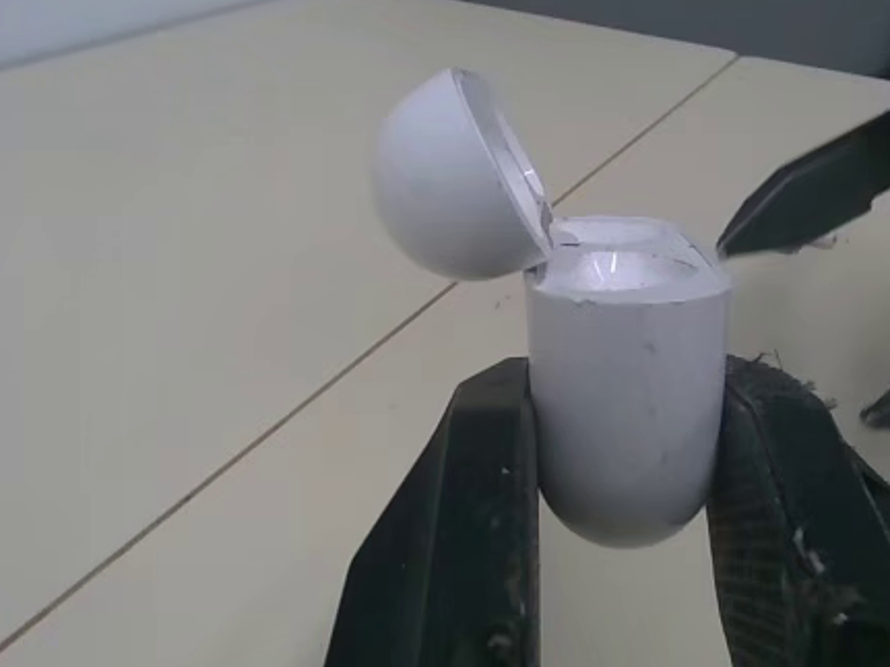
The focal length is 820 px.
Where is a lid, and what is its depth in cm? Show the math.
Location: (459, 193)
Opposite edges: (405, 99), (501, 273)
Span in the image = √((501 - 405)² + (273 - 99)²) = 199 px
True span ≈ 2.0 cm
Distance = focal length · true span / span in the image = 820 · 2.0 / 199 = 8.2 cm
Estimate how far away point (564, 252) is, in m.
0.082
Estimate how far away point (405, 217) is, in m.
0.081
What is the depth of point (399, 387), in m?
0.269
